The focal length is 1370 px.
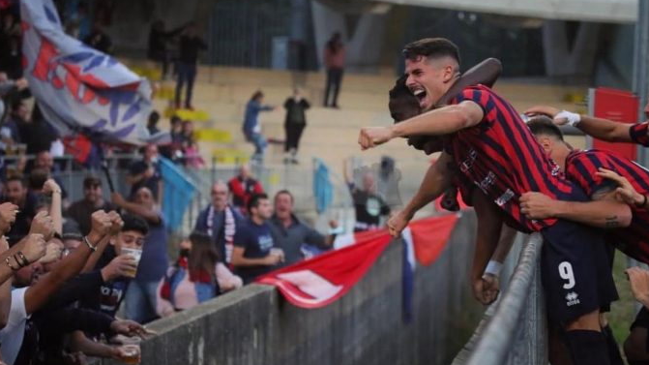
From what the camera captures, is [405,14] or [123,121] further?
[405,14]

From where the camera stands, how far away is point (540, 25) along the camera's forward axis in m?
41.9

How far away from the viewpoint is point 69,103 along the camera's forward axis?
51.4 ft

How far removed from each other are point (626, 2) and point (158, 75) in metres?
15.7

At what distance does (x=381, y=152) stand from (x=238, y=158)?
25.0 ft

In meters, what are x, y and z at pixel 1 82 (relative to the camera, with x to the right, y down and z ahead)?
(-3.88, -1.20, 16.45)

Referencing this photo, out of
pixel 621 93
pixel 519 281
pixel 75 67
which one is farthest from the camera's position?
pixel 75 67

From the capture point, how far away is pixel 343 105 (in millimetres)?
36473

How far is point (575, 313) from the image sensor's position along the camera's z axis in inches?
243

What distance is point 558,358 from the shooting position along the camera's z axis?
22.1 ft

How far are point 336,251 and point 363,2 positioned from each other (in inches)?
1070

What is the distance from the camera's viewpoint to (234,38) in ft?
134

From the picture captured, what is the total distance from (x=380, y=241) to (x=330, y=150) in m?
19.5

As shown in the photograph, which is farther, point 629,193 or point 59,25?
point 59,25

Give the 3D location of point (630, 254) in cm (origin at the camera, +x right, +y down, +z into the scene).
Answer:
(153, 36, 690)

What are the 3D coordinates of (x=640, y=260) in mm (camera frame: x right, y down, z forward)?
(1594, 395, 6933)

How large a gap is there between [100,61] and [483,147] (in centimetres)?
1023

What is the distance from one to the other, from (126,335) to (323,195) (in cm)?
1700

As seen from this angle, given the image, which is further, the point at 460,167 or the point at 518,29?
the point at 518,29

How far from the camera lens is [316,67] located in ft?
138

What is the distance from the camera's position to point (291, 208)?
46.7ft

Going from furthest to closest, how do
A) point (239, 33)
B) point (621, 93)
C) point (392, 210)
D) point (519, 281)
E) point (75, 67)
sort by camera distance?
point (239, 33), point (392, 210), point (75, 67), point (621, 93), point (519, 281)

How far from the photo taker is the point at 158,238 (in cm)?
1221
